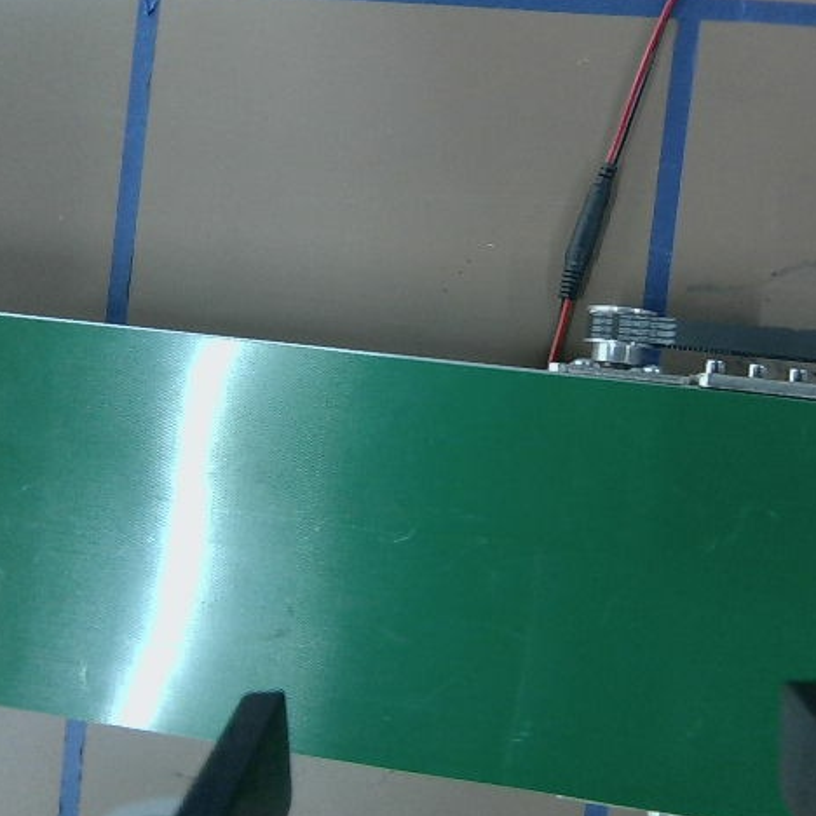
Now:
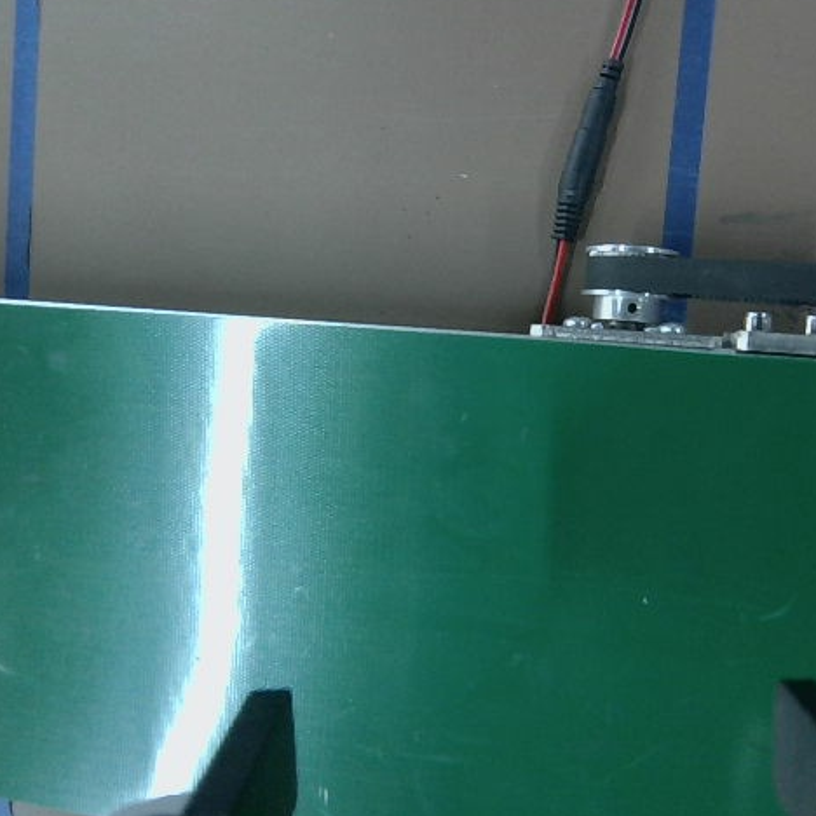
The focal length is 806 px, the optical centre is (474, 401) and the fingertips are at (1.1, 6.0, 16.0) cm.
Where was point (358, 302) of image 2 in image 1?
[402, 338]
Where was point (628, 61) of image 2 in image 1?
[620, 166]
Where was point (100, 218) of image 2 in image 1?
[190, 264]
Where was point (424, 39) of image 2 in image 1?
[462, 138]
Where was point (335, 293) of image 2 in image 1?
[384, 330]
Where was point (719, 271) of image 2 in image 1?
[688, 328]
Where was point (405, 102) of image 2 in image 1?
[445, 185]
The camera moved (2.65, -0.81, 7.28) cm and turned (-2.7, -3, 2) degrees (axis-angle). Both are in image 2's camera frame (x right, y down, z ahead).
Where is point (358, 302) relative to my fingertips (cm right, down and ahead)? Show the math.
Match in image 1: (402, 338)
Lens distortion: small
Without the rotation = (402, 338) rotated by (2.7, 3, -2) degrees = (441, 302)
Parallax in x = 441 - 358 = 83 px
Pixels from centre = 441 - 474 = -33 px
Depth = (focal length * move right - pixels from centre * move ahead) / parallax = (806 * 2.65 - (-33) * 7.28) / 83 = (2135.9 - (-240.24)) / 83 = 2376.14 / 83 = 28.6 cm
Right of the camera = (x - centre x) * depth / focal length = (358 - 474) * 28.6 / 806 = -4.1 cm
Down from the camera = (y - centre y) * depth / focal length = (302 - 401) * 28.6 / 806 = -3.5 cm
From the fingertips = (right, down, depth) - fingertips = (-4.1, -3.5, 28.6) - (1.1, 6.0, 16.0) = (-5.2, -9.5, 12.6) cm
Between the fingers? no
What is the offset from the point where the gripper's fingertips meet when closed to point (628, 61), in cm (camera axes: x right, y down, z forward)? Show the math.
Match in image 1: (620, 166)
Lens distortion: small
Without the rotation = (620, 166) rotated by (2.7, 3, -2) degrees = (657, 116)
Parallax in y = 116 - 61 = 55 px
Pixels from centre = 116 - 401 = -285 px
Depth = (focal length * move down - pixels from centre * move ahead) / parallax = (806 * (-0.81) - (-285) * 7.28) / 55 = (-652.86 - (-2074.8)) / 55 = 1421.94 / 55 = 25.9 cm
Right of the camera = (x - centre x) * depth / focal length = (628 - 474) * 25.9 / 806 = 4.9 cm
Down from the camera = (y - centre y) * depth / focal length = (61 - 401) * 25.9 / 806 = -10.9 cm
From the fingertips = (right, down, depth) - fingertips = (4.9, -10.9, 25.9) - (1.1, 6.0, 16.0) = (3.8, -16.9, 9.9) cm
Between the fingers? no
